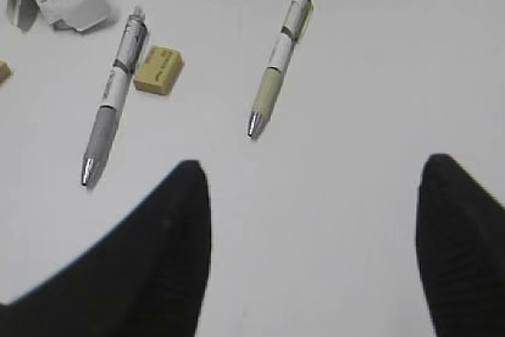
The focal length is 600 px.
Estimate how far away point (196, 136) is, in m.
0.388
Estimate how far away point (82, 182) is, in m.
0.362
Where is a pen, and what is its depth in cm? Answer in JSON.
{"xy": [107, 117], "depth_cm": 38.3}
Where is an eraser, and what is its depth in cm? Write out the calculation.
Pixel: (156, 75)
Endpoints: (149, 91), (168, 49)
Size in the image = √((168 − 149)² + (91 − 49)²) = 46 px
True size ≈ 3.3 cm
Depth = focal length × true size ÷ size in the image = 600 × 3.3 ÷ 46 = 43.0 cm
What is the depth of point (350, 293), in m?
0.331
